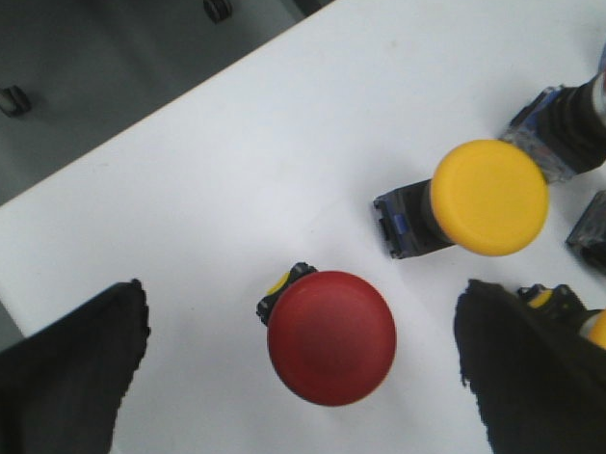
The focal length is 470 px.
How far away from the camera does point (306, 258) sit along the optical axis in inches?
8.51

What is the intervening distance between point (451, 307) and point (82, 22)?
3.289ft

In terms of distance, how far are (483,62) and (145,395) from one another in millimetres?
222

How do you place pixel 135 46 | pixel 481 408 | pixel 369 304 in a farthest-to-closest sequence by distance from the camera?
pixel 135 46
pixel 369 304
pixel 481 408

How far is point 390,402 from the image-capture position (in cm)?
21.3

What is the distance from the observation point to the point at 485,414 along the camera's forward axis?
0.10 meters

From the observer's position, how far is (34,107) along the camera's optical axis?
0.92 metres

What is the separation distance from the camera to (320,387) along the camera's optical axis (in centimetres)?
13.8

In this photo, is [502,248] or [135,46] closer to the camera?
[502,248]

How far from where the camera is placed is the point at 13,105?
0.87 m

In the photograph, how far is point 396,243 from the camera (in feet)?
0.67

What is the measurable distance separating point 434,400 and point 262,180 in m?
0.12

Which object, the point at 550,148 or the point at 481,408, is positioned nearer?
the point at 481,408

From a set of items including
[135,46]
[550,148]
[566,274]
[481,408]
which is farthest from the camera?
[135,46]

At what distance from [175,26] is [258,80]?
85.9cm

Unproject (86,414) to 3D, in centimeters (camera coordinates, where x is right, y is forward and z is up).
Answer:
(-3.7, 8.3, -3.2)

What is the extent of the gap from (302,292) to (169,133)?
0.377 ft

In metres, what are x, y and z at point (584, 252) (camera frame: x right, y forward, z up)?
(0.132, 0.225, -0.012)

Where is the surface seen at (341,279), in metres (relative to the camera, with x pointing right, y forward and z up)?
(0.012, 0.144, -0.016)

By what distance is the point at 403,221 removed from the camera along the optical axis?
18.8 centimetres

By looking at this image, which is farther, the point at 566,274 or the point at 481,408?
the point at 566,274

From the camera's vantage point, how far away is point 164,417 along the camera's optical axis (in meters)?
0.20

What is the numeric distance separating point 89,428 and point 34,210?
15.1 centimetres
